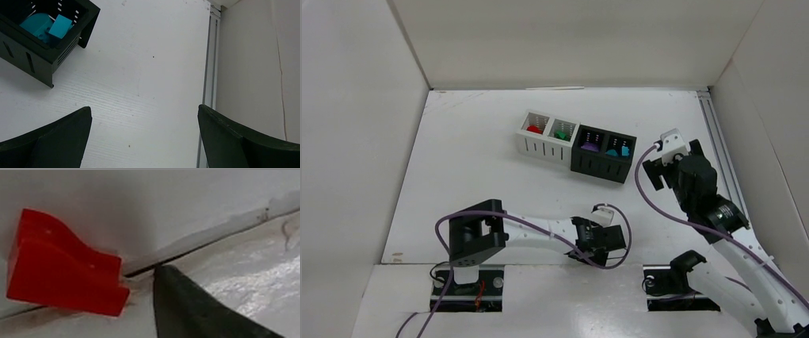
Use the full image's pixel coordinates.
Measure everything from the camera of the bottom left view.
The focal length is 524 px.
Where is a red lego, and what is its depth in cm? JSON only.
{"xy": [63, 263], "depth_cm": 13.5}
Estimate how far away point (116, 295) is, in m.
0.142
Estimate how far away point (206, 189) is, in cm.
14.5
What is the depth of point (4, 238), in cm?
14.6
